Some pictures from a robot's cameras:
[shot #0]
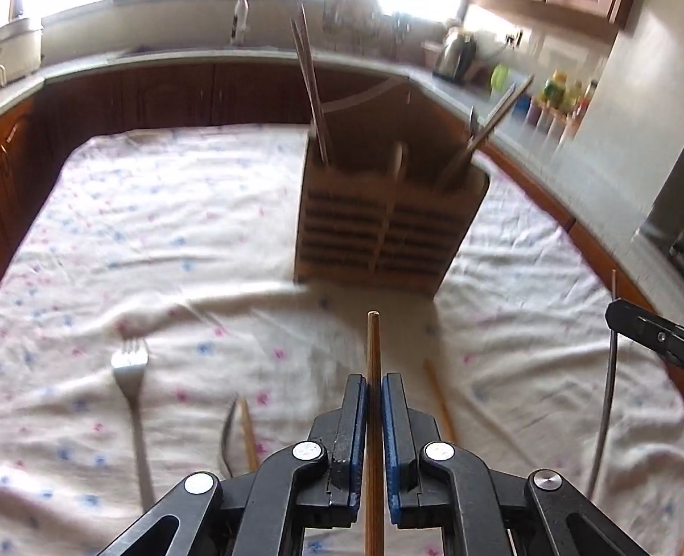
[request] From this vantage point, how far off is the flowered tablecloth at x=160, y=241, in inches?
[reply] 12.9 in
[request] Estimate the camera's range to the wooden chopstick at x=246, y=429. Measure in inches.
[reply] 8.3 in
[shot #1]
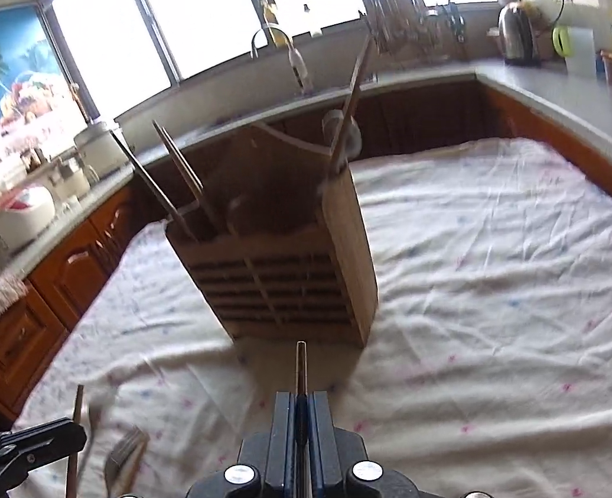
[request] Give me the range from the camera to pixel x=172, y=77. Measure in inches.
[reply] 75.6 in
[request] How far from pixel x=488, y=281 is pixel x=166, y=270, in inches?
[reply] 17.9 in
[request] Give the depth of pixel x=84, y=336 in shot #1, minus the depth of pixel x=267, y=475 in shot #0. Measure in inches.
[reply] 15.6 in
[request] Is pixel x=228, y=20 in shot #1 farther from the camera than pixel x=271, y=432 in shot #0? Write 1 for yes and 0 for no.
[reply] 1
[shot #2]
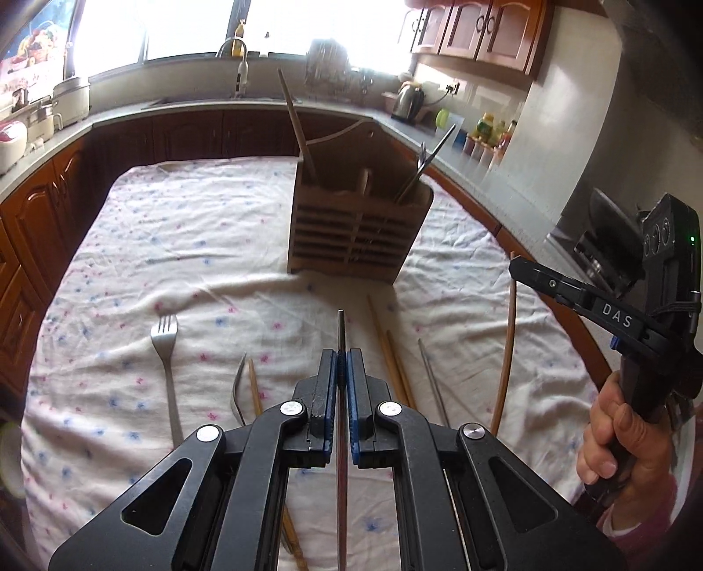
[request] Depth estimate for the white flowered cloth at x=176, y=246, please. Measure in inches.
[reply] 12.4 in
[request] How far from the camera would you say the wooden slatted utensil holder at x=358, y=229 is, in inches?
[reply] 11.4 in
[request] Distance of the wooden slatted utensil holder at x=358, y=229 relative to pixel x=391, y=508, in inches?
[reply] 10.8 in
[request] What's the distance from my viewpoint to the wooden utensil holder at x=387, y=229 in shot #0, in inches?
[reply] 11.3 in
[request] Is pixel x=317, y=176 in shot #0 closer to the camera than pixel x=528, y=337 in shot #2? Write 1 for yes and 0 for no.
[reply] 1
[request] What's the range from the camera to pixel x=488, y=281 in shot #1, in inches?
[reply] 12.1 in
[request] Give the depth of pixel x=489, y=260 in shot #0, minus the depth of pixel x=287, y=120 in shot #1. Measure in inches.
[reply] -33.7 in
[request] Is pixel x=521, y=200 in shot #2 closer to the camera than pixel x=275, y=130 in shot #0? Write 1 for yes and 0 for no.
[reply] 0
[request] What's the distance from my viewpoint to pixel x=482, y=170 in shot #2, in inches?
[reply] 33.8 in
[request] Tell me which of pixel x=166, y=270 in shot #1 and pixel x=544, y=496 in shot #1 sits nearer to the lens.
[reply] pixel x=544, y=496 in shot #1
